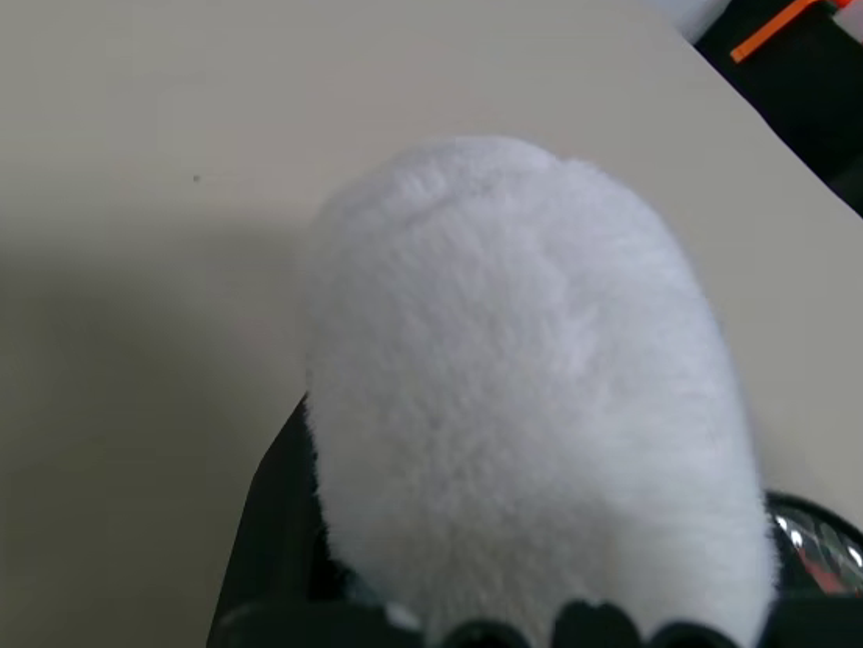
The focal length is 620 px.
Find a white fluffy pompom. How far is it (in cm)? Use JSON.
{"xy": [531, 381], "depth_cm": 6.7}
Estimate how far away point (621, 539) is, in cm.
6.1
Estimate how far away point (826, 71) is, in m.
0.90
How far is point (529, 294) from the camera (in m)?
0.07
